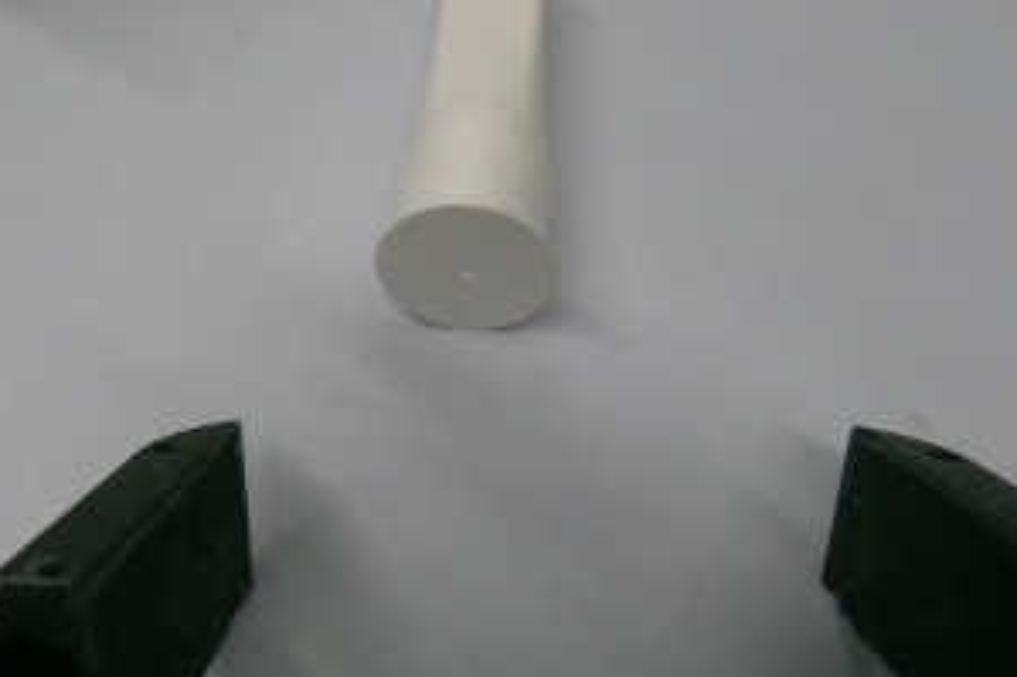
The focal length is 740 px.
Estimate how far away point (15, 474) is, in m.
0.109
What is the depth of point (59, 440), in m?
0.112
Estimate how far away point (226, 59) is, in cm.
15.4
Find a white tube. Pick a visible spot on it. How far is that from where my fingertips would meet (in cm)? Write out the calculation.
Where the fingertips would meet: at (523, 450), depth: about 11.2 cm
White tube: at (464, 253), depth: about 10.4 cm
Ahead = object depth - fingertip depth = 10.4 - 11.2 = -0.8 cm
Right of the fingertips: about -0.9 cm
Down from the fingertips: about -2.8 cm
Total distance = sqrt(ahead^2 + right^2 + down^2) = sqrt((-0.8)^2 + (-0.9)^2 + (-2.8)^2) = 3.0 cm
